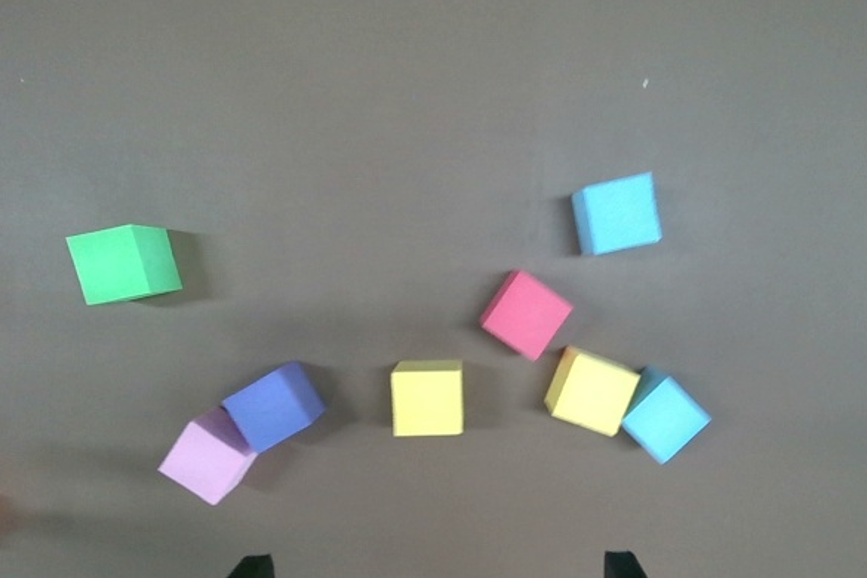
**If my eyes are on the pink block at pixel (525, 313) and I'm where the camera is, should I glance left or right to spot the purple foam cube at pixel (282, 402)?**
left

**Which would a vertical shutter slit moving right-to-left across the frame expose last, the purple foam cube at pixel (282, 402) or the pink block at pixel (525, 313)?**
the purple foam cube

